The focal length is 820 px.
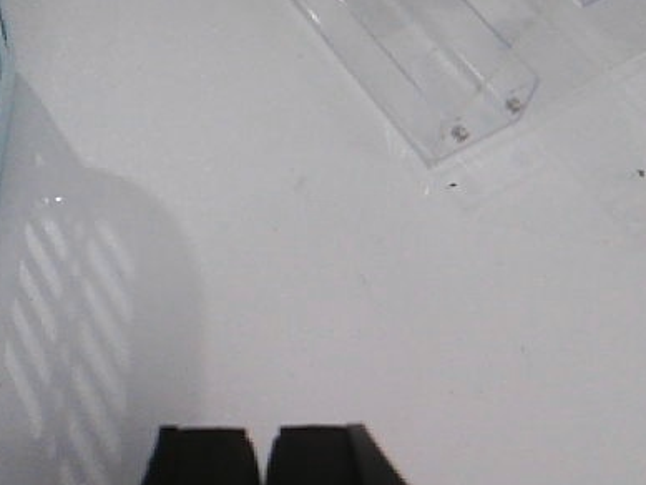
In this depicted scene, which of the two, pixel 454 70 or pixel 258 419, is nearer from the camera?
pixel 258 419

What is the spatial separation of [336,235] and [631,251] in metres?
0.132

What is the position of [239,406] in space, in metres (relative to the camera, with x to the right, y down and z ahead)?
(-0.034, 0.067, 0.332)

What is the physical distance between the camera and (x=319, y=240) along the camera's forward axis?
371mm

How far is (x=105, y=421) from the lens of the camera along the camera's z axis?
0.324 meters

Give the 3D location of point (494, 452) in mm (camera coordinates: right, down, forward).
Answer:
(68, 84, 332)

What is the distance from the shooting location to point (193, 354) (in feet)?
1.117

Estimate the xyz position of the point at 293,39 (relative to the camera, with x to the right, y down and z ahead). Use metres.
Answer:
(-0.016, -0.105, 0.427)

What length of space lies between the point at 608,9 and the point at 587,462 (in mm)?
245

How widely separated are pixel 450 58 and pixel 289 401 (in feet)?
0.656

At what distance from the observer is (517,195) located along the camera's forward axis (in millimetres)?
391

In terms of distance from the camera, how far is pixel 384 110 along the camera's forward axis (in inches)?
16.11

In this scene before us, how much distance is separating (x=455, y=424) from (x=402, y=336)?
42mm

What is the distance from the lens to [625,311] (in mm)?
367

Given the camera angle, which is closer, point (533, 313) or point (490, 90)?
point (533, 313)

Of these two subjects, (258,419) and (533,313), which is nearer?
(258,419)

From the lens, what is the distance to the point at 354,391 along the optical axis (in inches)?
13.33

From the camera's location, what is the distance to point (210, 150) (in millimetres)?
390

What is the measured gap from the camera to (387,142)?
1.314 feet

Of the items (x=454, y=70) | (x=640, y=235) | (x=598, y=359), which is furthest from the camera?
(x=454, y=70)

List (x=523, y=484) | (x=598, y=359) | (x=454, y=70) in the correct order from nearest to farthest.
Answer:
1. (x=523, y=484)
2. (x=598, y=359)
3. (x=454, y=70)

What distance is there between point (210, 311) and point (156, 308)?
0.91 inches

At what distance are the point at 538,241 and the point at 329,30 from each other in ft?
0.502
